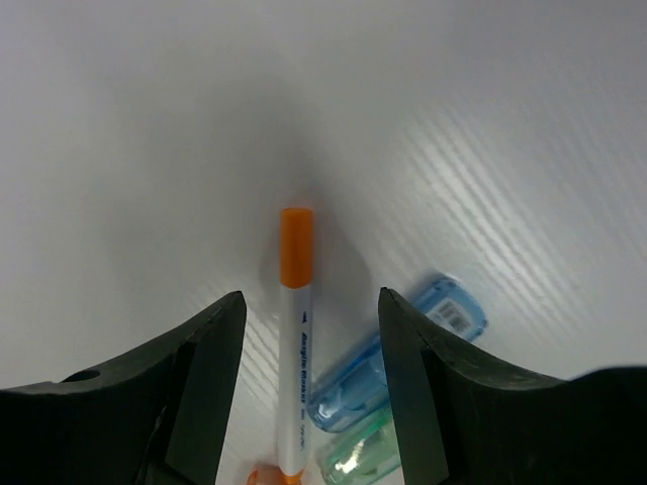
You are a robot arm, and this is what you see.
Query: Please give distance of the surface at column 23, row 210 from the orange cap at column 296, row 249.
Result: 11.6 cm.
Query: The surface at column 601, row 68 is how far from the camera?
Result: 13.9 cm.
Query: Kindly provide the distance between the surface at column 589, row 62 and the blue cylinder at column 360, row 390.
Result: 14.9 cm.
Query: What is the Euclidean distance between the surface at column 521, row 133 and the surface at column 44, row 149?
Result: 18.4 cm.
